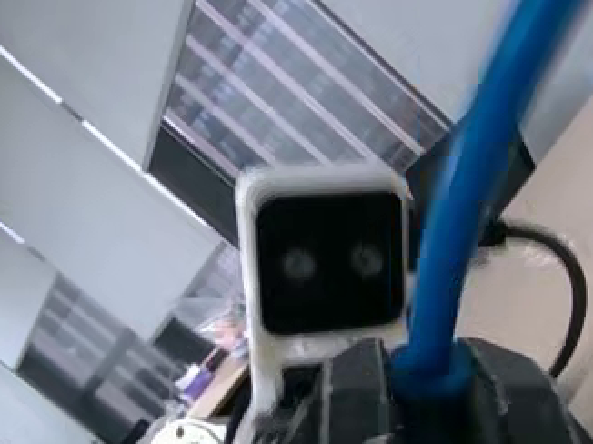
camera depth of the spot at pixel (370, 233) ... 200 mm.
depth at the spot at pixel (315, 433) ... 71 mm.
distant one of the spot at pixel (413, 366), the spot at pixel (277, 259) ... The spot at pixel (277, 259).
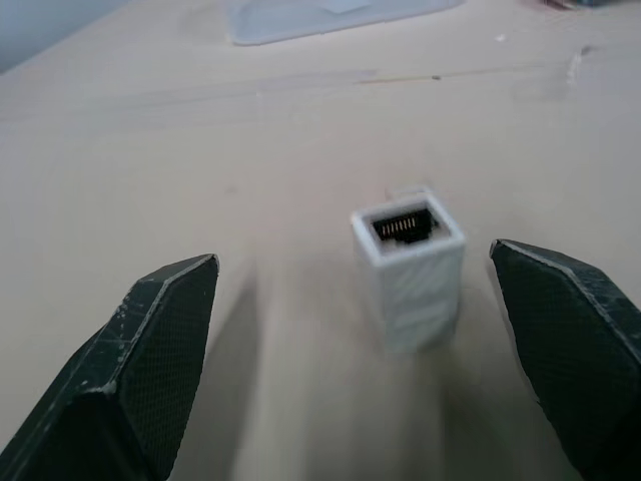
camera depth of the spot at pixel (454, 441) ... 82 mm.
depth at the spot at pixel (430, 334) ... 97 mm.
distant one of the spot at pixel (405, 163), the spot at pixel (455, 437) ... The spot at pixel (405, 163).
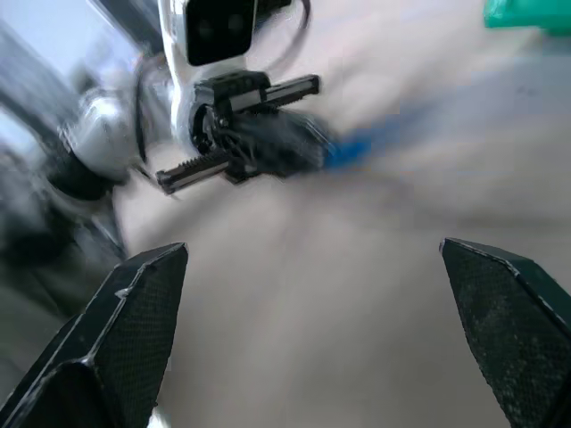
camera depth of the spot at pixel (93, 206) ... 326 mm.
depth at the spot at pixel (492, 323) ... 77 mm.
distant one of the spot at pixel (157, 81), the spot at pixel (103, 175) ... The spot at pixel (103, 175).
